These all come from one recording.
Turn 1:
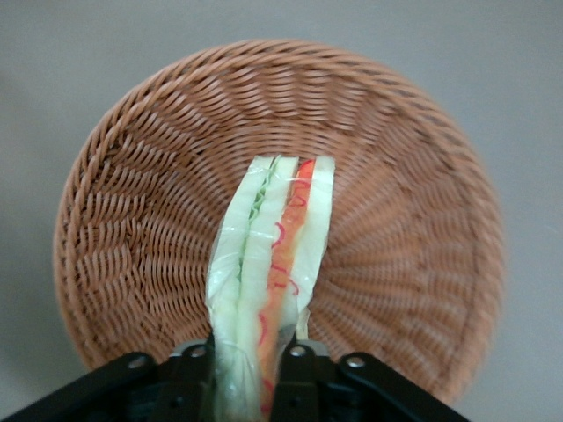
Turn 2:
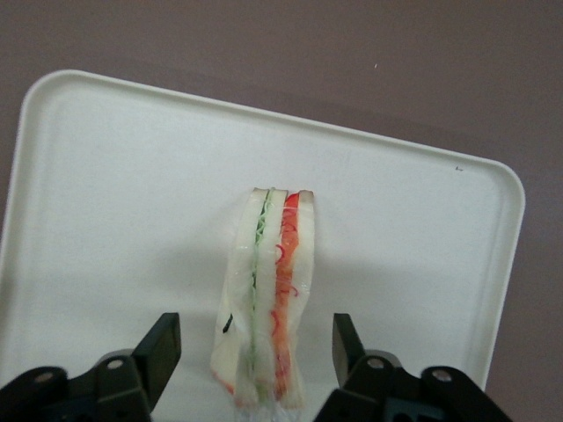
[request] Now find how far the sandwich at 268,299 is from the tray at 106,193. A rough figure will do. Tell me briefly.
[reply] Best guess: 0.14 m.
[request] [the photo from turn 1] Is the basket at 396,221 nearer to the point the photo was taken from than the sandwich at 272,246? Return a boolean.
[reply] False
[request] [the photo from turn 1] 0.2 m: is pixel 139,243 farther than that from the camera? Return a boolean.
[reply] True
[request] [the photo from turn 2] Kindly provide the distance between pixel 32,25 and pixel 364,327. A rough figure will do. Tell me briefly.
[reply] Around 0.33 m, point to point.
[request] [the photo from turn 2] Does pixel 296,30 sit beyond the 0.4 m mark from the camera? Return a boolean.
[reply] False
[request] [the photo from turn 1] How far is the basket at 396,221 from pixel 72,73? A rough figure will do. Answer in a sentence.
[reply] They're about 0.27 m apart.
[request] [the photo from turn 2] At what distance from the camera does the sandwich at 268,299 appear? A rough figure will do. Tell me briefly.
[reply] Roughly 0.20 m.
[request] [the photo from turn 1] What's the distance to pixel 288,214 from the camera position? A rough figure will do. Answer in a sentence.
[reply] It's about 0.16 m away.
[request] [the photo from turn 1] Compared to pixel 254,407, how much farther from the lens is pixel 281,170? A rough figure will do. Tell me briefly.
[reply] Just about 0.06 m.
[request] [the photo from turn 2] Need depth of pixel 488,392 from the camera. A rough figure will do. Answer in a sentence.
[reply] It's roughly 0.29 m from the lens.
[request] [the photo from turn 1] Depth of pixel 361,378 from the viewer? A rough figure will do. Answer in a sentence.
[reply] I'd estimate 0.10 m.
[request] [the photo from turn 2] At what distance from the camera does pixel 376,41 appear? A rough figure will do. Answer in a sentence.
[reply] I'd estimate 0.26 m.
